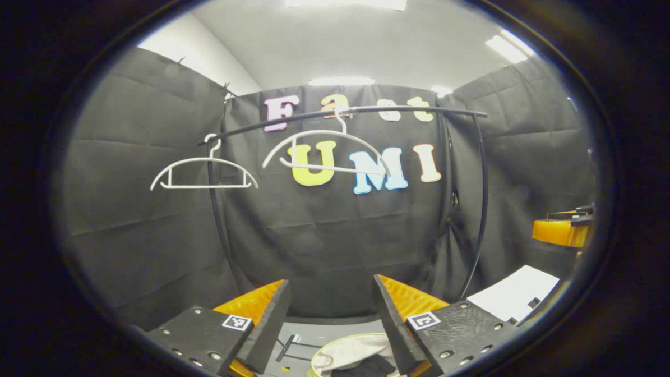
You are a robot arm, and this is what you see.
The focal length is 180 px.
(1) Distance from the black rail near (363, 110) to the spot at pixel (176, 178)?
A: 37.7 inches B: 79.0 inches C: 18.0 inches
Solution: A
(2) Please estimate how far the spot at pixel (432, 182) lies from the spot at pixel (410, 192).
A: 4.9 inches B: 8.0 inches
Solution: B
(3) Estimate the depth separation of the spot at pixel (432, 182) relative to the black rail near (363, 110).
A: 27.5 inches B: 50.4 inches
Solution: A
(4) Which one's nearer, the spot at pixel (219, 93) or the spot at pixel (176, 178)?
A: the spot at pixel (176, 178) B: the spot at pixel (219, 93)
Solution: A
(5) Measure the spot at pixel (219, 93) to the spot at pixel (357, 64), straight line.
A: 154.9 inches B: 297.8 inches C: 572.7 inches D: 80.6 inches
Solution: D
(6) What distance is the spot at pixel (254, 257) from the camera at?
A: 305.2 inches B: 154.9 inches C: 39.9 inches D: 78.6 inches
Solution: C
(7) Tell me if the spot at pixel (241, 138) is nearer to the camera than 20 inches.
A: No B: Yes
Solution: A
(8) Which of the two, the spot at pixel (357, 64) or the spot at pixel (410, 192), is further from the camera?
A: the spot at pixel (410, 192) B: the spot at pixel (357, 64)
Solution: B
